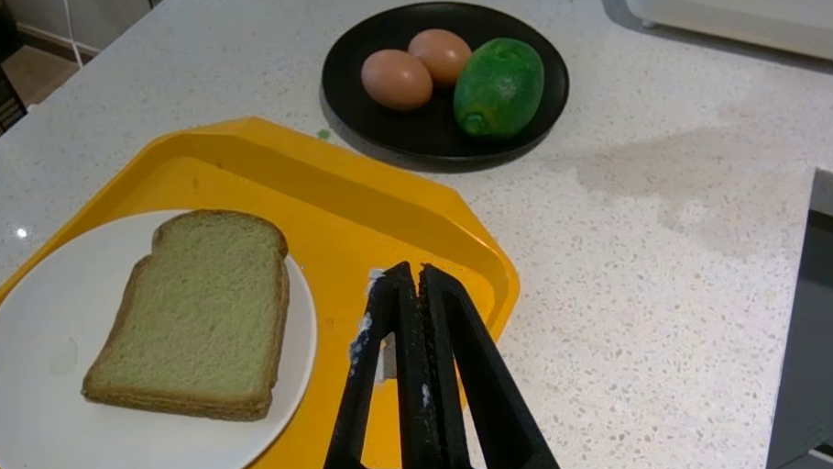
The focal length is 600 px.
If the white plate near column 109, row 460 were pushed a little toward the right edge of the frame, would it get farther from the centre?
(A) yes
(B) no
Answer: (B) no
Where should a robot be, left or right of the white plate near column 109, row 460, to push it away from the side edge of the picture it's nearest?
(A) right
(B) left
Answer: (B) left
